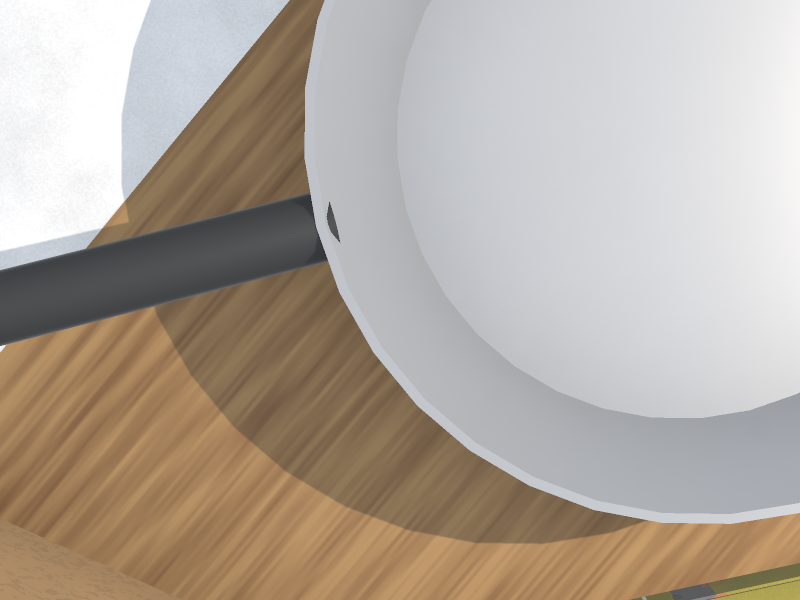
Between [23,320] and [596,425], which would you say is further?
[596,425]

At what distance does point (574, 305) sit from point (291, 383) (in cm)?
9.7

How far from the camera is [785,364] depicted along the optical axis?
19.09 inches

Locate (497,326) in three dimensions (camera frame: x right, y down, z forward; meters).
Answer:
(0.032, 0.009, 0.487)

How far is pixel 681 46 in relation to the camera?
0.48m

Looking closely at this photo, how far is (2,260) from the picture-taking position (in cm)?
49.4

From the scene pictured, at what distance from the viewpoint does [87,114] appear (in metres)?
0.49

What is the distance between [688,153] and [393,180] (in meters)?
0.10

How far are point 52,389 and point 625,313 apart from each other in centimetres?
19.3

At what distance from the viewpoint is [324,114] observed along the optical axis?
448 mm

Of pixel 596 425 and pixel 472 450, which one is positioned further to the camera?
pixel 596 425

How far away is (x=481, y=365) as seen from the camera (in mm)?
476

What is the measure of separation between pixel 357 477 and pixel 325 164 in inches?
4.35

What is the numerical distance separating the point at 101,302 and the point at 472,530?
0.15 meters

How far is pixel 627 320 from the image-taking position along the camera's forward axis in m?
0.48

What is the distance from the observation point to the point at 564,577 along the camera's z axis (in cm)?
49.4

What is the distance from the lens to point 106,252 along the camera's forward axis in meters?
0.44

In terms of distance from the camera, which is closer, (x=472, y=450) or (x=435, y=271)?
(x=472, y=450)

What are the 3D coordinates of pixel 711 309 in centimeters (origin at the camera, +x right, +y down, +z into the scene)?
(10.2, 0.3, 48.5)

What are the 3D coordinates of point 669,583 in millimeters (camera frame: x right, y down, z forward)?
(90, 95, 493)

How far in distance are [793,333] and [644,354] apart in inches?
1.93
